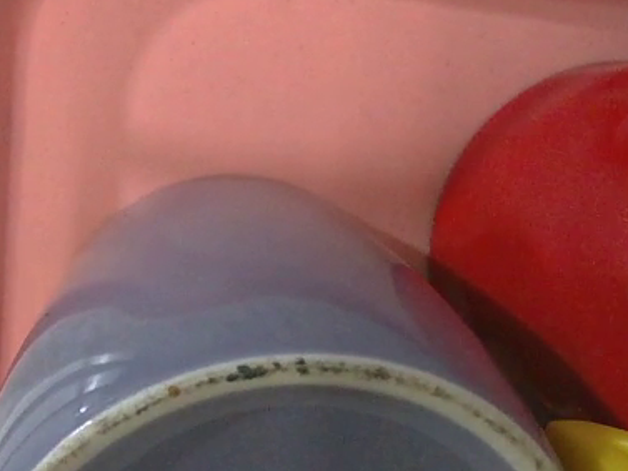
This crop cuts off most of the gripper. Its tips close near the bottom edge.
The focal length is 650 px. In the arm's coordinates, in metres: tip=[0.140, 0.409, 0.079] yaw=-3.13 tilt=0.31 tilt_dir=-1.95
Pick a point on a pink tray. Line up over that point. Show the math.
Pink tray: pixel (267, 12)
Spot straight below the gripper: (259, 458)
Gap right in the image: about 0.011 m
Gap up in the image: about 0.071 m
Image right, in the arm's axes = (cos(yaw), sin(yaw)) = (cos(-3.13), sin(-3.13)) = (-1.000, -0.012)
Image up, in the arm's axes = (-sin(yaw), cos(yaw)) = (0.012, -1.000)
Move = gap right * image right + gap up * image up = 0.011 * (-1.000, -0.012) + 0.071 * (0.012, -1.000) = (-0.010, -0.071) m
Target = tip + move = (0.140, 0.409) + (-0.010, -0.071) = (0.130, 0.338) m
Length of the move = sqrt((-0.010)^2 + (-0.071)^2) = 0.072 m
Lined up before moving (within 0.02 m)? 0.072 >= 0.02, so no
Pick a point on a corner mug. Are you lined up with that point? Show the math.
Corner mug: pixel (250, 361)
Spot straight below the gripper: (259, 458)
Gap right in the image: about -0.004 m
Gap up in the image: about 0.026 m
Image right, in the arm's axes = (cos(yaw), sin(yaw)) = (cos(-3.13), sin(-3.13)) = (-1.000, -0.012)
Image up, in the arm's axes = (-sin(yaw), cos(yaw)) = (0.012, -1.000)
Move = gap right * image right + gap up * image up = -0.004 * (-1.000, -0.012) + 0.026 * (0.012, -1.000) = (0.004, -0.026) m
Target = tip + move = (0.140, 0.409) + (0.004, -0.026) = (0.144, 0.383) m
Length of the move = sqrt(0.004^2 + (-0.026)^2) = 0.026 m
Lined up (within 0.02 m)? 0.026 >= 0.02, so no
